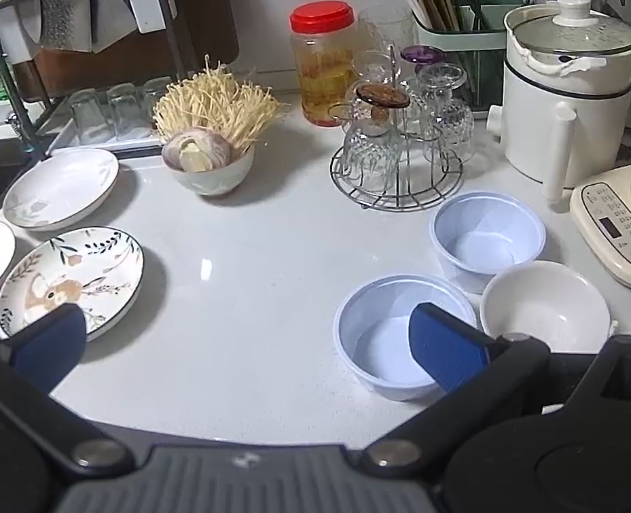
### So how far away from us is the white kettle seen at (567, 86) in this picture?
47.5 centimeters

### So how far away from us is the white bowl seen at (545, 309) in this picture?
43.8 centimeters

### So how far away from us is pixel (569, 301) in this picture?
42.4 centimeters

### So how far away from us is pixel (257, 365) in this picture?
44.8 centimeters

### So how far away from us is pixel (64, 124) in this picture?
84.1 centimeters

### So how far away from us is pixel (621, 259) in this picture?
43.6 centimeters

